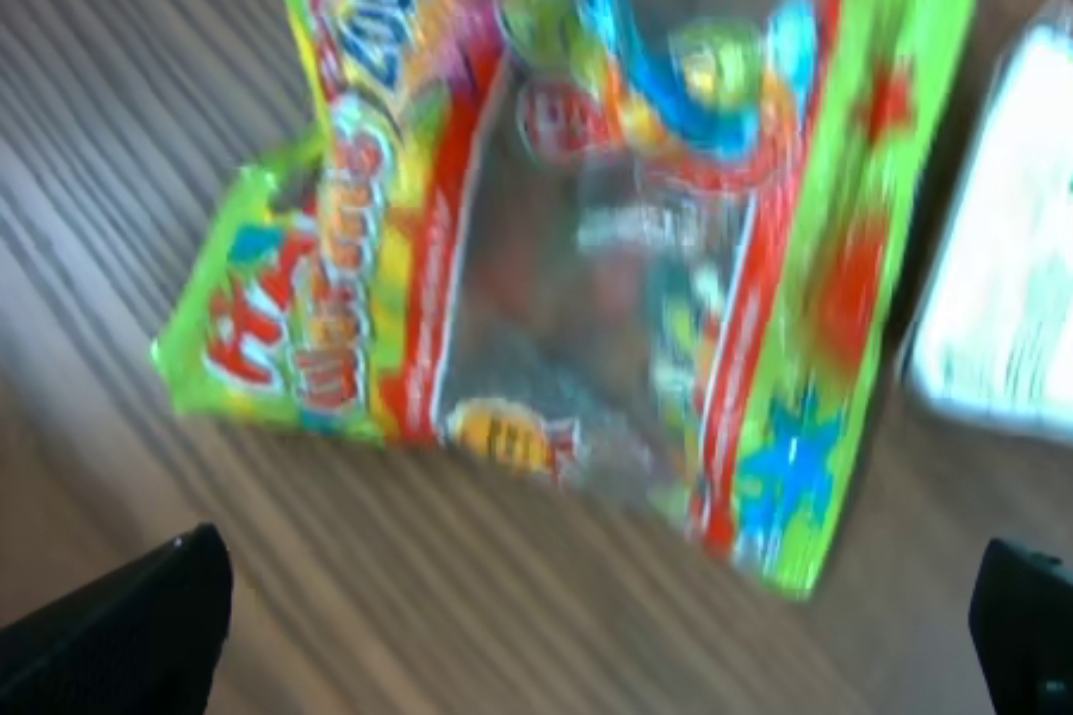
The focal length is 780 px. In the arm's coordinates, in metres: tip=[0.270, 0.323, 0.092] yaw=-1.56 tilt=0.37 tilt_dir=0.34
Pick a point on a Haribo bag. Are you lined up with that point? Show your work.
Haribo bag: at (556, 280)
Spot straight below the gripper: (646, 425)
Gap right in the picture ≈ -0.020 m
Gap up in the picture ≈ 0.032 m
Picture right, in the arm's axes = (cos(yaw), sin(yaw)) = (cos(-1.56), sin(-1.56)) = (0.011, -1.000)
Picture up, in the arm's axes = (-sin(yaw), cos(yaw)) = (1.000, 0.011)
Move = gap right × picture right + gap up × picture up = -0.020 × (0.011, -1.000) + 0.032 × (1.000, 0.011) = (0.032, 0.020) m
New position = tip + move = (0.270, 0.323) + (0.032, 0.020) = (0.302, 0.343) m
Length of the move = √(0.032² + 0.020²) = 0.038 m
Lined up (within 0.02 m)? 0.038 ≥ 0.02, so no
